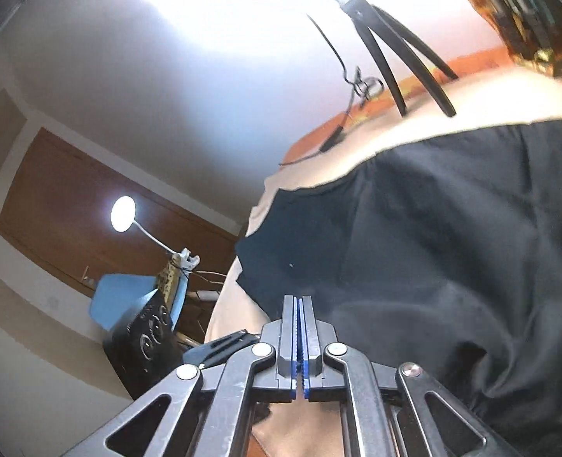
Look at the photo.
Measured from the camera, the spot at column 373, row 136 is 339 mm away.
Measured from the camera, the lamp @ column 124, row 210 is 636 mm away.
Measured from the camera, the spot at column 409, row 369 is 59 mm away.
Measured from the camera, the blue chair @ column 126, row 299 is 969 mm away.
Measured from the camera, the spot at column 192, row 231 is 1779 mm away.
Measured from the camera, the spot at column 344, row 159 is 378 mm away.
